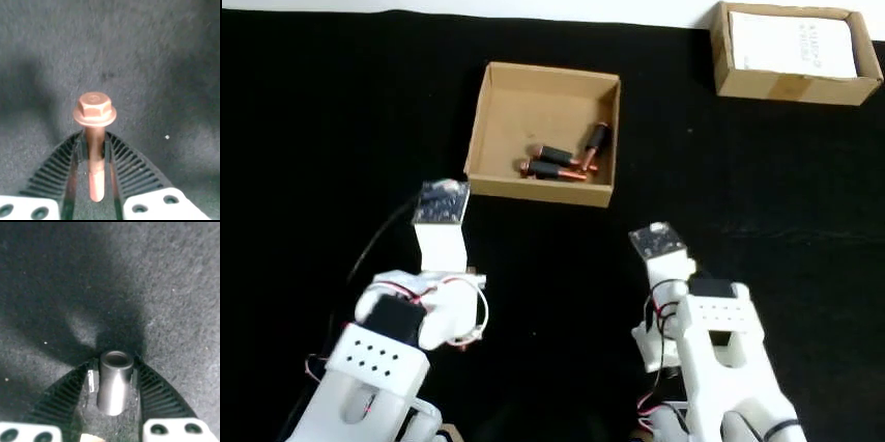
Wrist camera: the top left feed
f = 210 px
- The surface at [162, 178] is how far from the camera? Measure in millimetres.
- Approximately 89 mm.
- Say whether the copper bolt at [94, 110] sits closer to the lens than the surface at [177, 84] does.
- Yes
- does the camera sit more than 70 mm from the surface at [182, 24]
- Yes
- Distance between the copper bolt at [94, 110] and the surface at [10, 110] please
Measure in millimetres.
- It comes to 77 mm.
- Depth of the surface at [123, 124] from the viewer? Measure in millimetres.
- Estimated at 164 mm.
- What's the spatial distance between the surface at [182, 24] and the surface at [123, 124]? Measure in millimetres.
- It comes to 92 mm.
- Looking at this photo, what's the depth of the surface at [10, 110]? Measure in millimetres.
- Somewhere near 153 mm.
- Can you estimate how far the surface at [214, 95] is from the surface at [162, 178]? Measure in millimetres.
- Somewhere around 112 mm.
